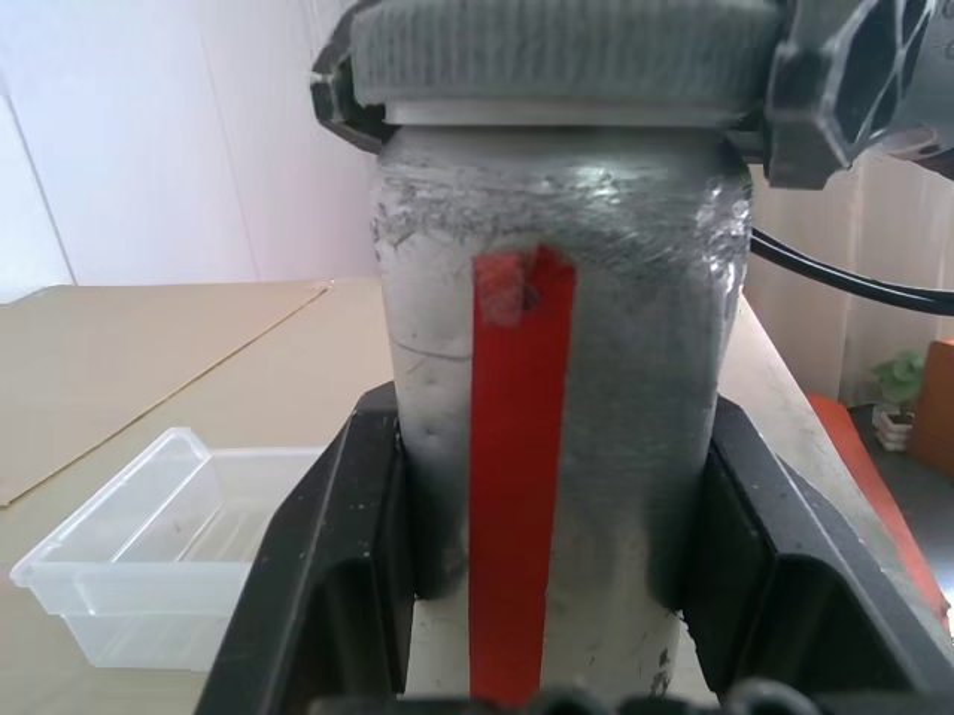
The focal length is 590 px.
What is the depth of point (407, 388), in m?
0.069
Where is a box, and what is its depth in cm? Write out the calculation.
Location: (172, 545)
Endpoints: (90, 661), (202, 443)
Span in pixels = sqrt((202 - 90)^2 + (661 - 443)^2) = 245 px
Real span ≈ 9.9 cm
Distance from the camera = focal length * real span / span in pixels = 590 * 9.9 / 245 = 23.8 cm
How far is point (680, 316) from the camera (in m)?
0.059
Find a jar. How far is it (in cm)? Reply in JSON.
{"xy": [625, 401], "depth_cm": 6.1}
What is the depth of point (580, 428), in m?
0.061
